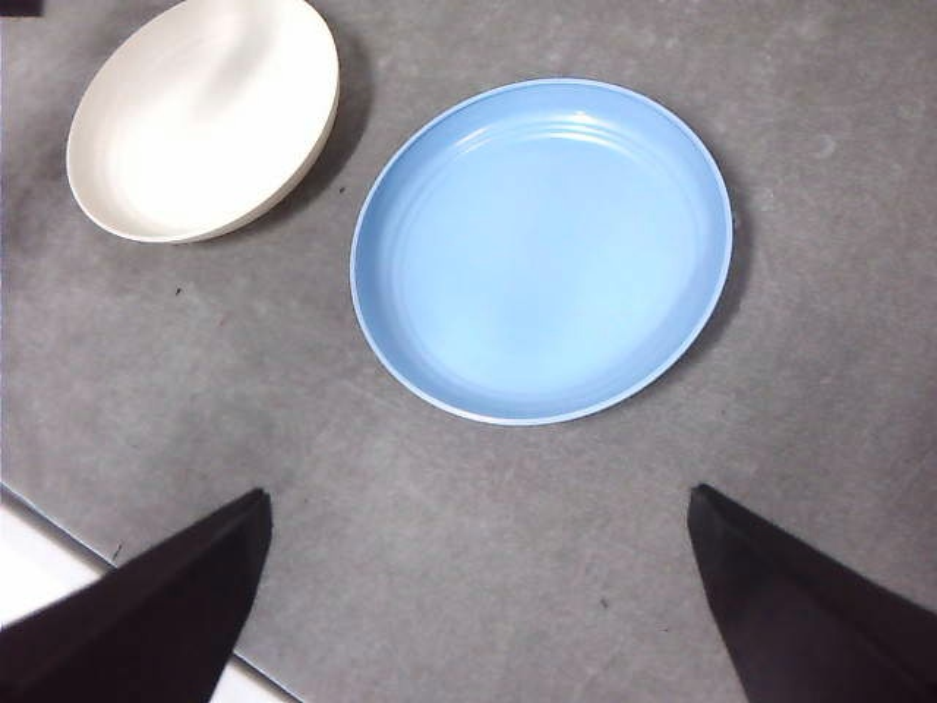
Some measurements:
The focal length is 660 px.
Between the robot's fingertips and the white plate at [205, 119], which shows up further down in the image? the robot's fingertips
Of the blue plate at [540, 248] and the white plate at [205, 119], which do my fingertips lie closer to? the blue plate
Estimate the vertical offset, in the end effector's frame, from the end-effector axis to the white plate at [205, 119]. 5.5 cm up
